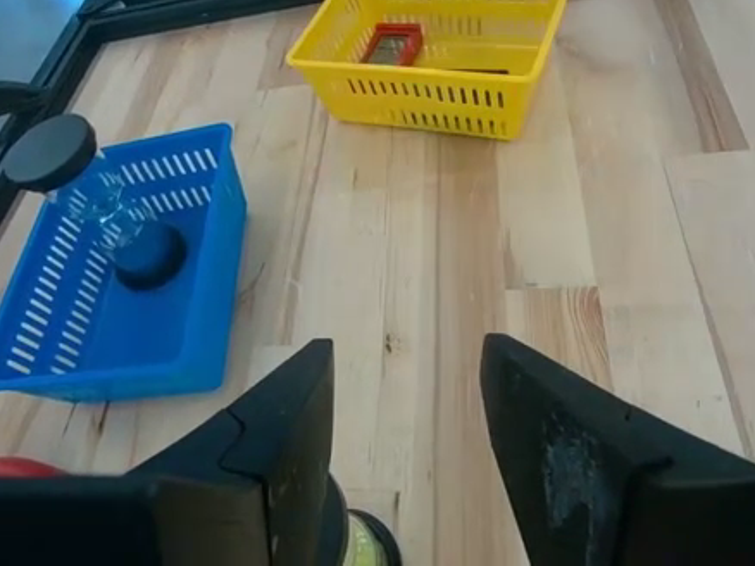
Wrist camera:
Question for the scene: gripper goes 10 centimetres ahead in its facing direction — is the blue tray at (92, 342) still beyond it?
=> Yes.
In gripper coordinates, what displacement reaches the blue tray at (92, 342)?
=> Left: 16.8 centimetres; down: 9.9 centimetres; forward: 19.0 centimetres.
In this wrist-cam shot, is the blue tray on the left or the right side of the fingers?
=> left
